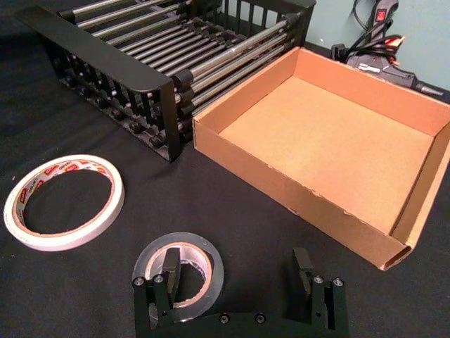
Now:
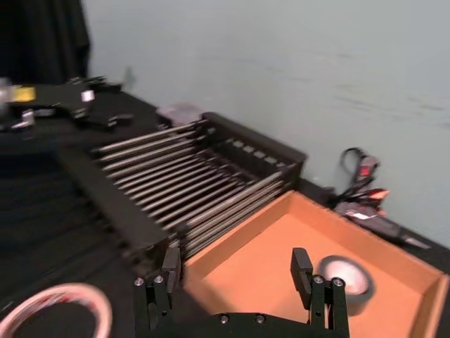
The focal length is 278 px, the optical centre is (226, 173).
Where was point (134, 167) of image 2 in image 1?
[117, 38]
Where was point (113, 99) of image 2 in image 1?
out of view
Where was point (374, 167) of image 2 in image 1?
[392, 10]
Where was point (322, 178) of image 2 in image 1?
[329, 38]
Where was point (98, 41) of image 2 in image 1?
out of view
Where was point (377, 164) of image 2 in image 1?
[396, 5]
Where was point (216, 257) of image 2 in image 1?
[223, 116]
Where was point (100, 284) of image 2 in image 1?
[105, 153]
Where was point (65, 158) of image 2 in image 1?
[30, 19]
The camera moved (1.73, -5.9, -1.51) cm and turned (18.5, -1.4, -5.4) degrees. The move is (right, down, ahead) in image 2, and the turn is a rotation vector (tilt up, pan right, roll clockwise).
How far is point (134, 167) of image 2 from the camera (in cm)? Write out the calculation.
Same point in image 1: (117, 38)
Lens distortion: small
Corrected for the turn = (117, 38) rotated by (-18.5, 1.4, 5.4) degrees = (143, 129)
Parallax in y = 129 - 167 = -38 px
Pixels from centre = 129 - 173 = -44 px
Depth = (focal length · move down - pixels from centre · move ahead) / parallax = (278 · (-5.9) - (-44) · (-1.51)) / (-38) = (-1640.2 - 66.44) / (-38) = -1706.64 / (-38) = 44.9 cm
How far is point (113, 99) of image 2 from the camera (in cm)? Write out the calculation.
Same point in image 1: out of view, so can't triangulate
Depth ≈ 81.2 cm
